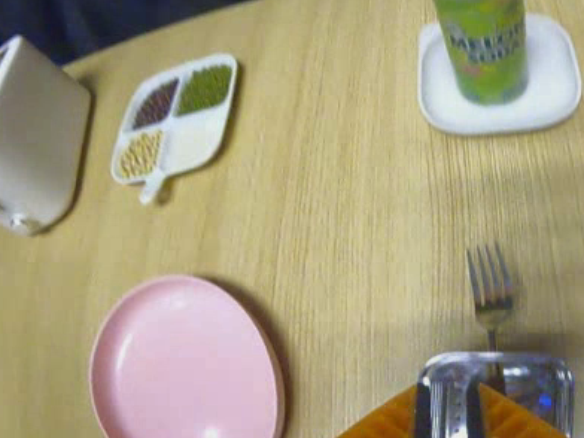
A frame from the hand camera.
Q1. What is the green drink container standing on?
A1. A white square dish

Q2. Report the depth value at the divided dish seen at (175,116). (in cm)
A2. 52.2

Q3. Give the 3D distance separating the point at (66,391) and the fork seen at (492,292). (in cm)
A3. 44.5

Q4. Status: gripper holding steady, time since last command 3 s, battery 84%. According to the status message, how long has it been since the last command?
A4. 3 s

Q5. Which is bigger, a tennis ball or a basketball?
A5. A basketball is bigger than a tennis ball.

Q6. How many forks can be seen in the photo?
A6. One

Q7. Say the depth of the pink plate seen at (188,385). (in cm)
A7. 38.3

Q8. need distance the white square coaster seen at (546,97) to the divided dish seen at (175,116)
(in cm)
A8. 37.9

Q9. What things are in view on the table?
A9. There is a pink plate, a divided white dish of beans or grains, a green drink container on a white dish, a fork, a shiny metal tray and a cream-coloured object at the left edge.

